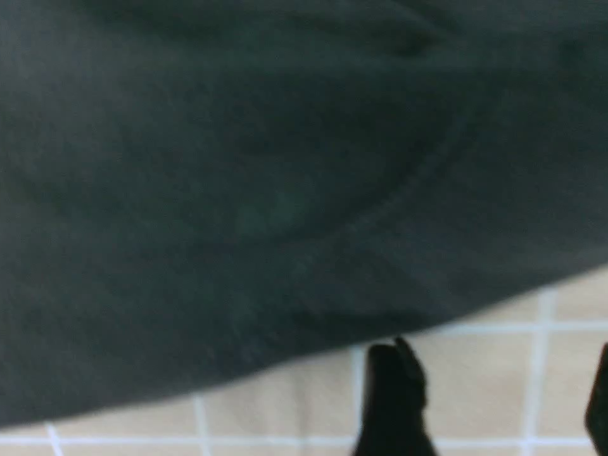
> The point at (81, 361) or the point at (179, 21): which one is farther away from the camera?
point at (81, 361)
> What is the Euclidean distance between the shirt seen at (185, 190) and the point at (213, 251) in centimetres? No need to be exact.
2
> Work out how far the point at (154, 363) is from the camera's viewpoint. Use centimetres. No need to be exact.
16
> what is distance of the shirt seen at (185, 190) to the camera
Use centimetres. No need to be exact.
14
> In this picture, how far from the camera is the point at (258, 183) in centimetres? No need to be exact.
14
> How far is the point at (480, 35) from where the picture was taken in centimetres? No need to be exact.
13
> Tell me the distance from the camera to the point at (213, 251). Use centimetres. No need to be exact.
15
> How much distance separates the camera from the point at (265, 353) in centimetres? No need to be exact.
16
